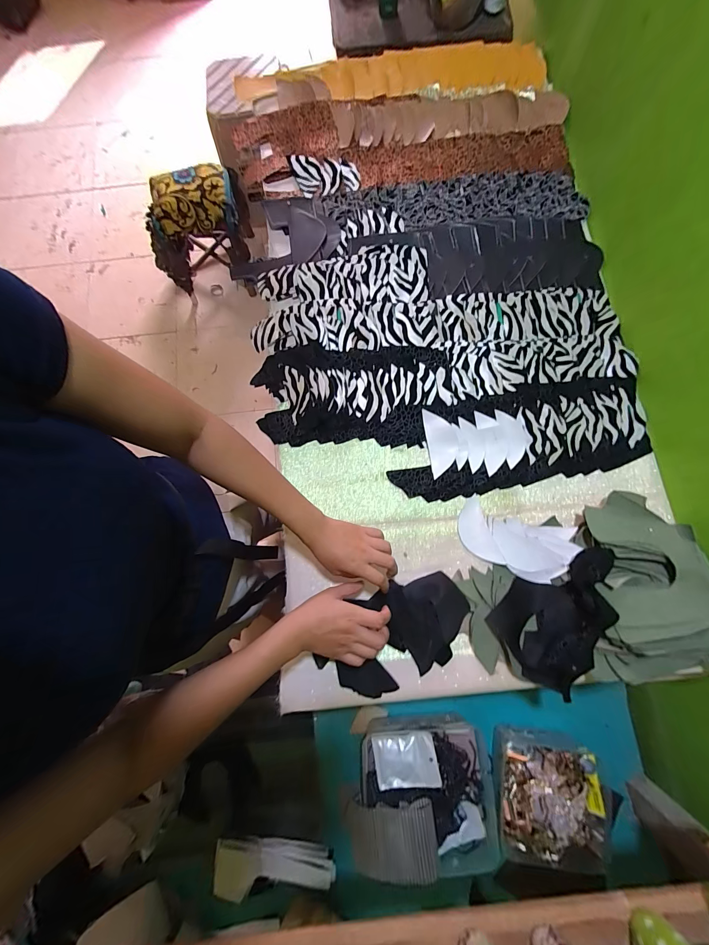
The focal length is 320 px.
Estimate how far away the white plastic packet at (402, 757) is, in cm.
50.2
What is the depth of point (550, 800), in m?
0.47
